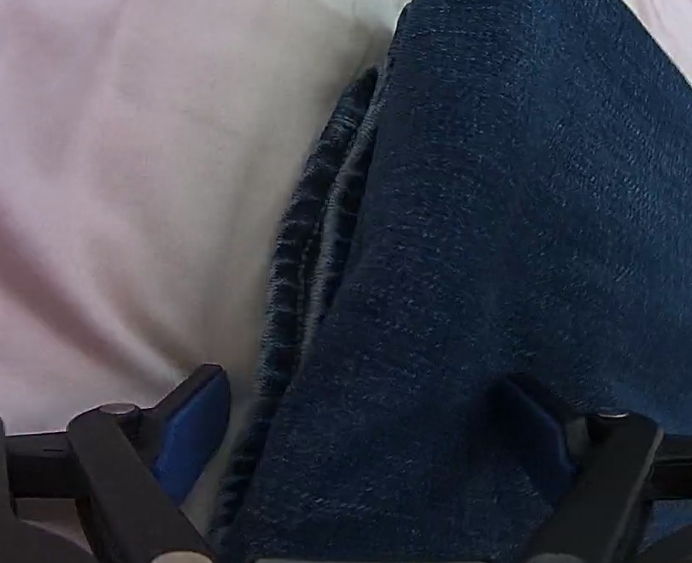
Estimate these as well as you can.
What's the depth of the point at (203, 76) in this frame? A rough figure will do. Tell me briefly. Answer: Around 6 in.
camera to the point at (190, 240) distance pls
A rough figure will do. Tell me briefly. Answer: Approximately 5 in.
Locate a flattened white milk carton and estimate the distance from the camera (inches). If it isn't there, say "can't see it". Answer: can't see it
